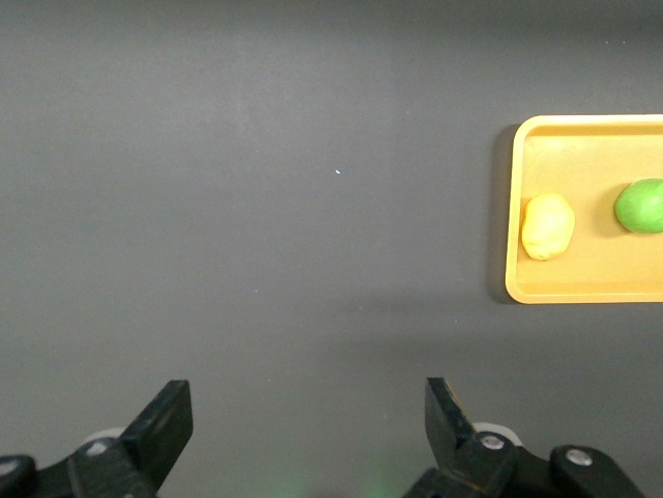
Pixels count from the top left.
The z-distance from the camera to the spot at column 424, row 187 is 58.2 centimetres.
Relative to the camera, the spot at column 52, row 27 sits at a depth of 54.7 centimetres.
The distance from the camera to the spot at column 466, row 271 is 60.3 centimetres.
From where the picture was taken, the spot at column 145, row 32 is about 54.8 centimetres away.
The spot at column 481, row 272 is at a depth of 60.3 centimetres.
From the viewpoint of this photo, the spot at column 407, row 209 is 58.8 centimetres away.
The depth of the spot at column 254, row 296 is 61.0 centimetres.
